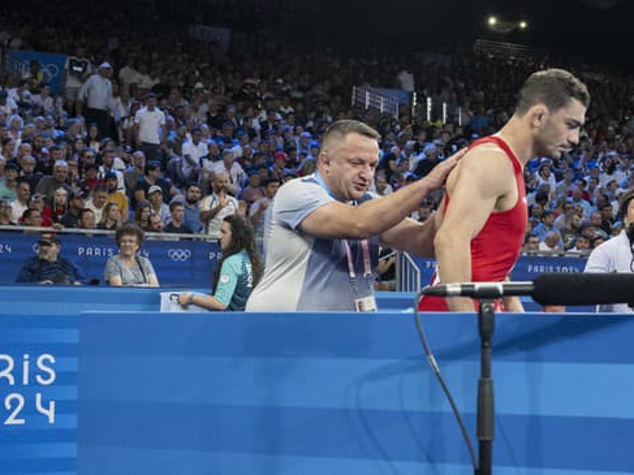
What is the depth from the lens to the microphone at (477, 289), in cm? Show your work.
Opposite edges: (420, 293), (533, 289)
True size across the line of sight ≈ 23.4 cm
Size in pixels = √((533 - 420)² + (293 - 289)²) = 113 px
Focal length ≈ 1010 px
Depth = focal length · true size / size in pixels = 1010 · 23.4 / 113 = 209.2 cm
